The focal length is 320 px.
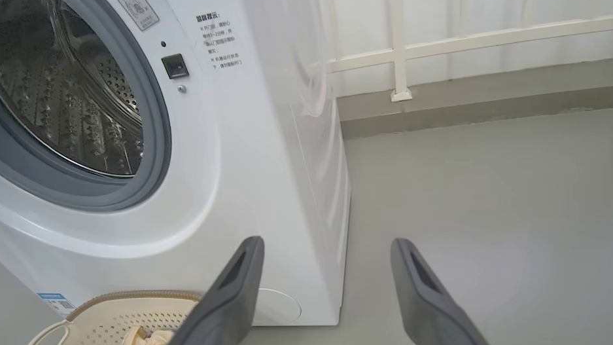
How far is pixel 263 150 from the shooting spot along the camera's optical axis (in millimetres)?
344

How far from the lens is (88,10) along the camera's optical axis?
309mm

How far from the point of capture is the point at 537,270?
20.73 inches

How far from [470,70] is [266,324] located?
1081 millimetres

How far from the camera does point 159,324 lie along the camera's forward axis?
54.7 centimetres

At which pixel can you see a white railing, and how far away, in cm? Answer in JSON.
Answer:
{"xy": [490, 39], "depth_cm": 99.0}

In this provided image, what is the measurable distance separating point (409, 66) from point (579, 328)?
95.1 centimetres

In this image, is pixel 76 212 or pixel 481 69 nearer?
pixel 76 212

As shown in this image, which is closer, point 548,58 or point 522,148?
point 522,148

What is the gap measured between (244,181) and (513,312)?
45.6 centimetres

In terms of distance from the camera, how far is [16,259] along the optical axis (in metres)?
0.539

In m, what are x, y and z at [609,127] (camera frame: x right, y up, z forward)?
(0.819, 0.124, 0.835)

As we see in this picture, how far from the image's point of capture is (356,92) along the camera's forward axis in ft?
3.930

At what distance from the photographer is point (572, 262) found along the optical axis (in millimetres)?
523

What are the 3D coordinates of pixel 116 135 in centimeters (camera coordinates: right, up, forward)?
(-34.8, 6.7, 60.4)

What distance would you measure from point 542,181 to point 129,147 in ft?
2.842

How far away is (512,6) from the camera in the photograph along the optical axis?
0.954 m

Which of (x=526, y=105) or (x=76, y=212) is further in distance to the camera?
(x=526, y=105)
